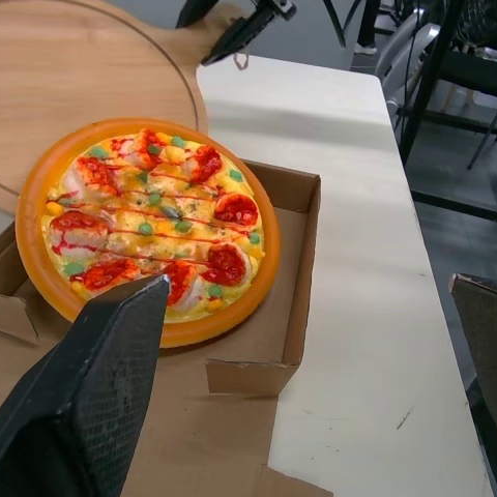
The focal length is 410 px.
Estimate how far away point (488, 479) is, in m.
0.231
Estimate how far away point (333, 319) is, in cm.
29.8
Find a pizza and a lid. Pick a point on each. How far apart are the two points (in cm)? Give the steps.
Pizza: at (151, 202), depth ≈ 27.3 cm
Lid: at (36, 69), depth ≈ 29.4 cm
Gap in the image plane ≈ 13.4 cm
Depth gap = 29.4 − 27.3 = 2.1 cm
Distance = √(gap in the image plane² + depth gap²) = √(13.4² + 2.1²) = 13.6 cm
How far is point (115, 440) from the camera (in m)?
0.067
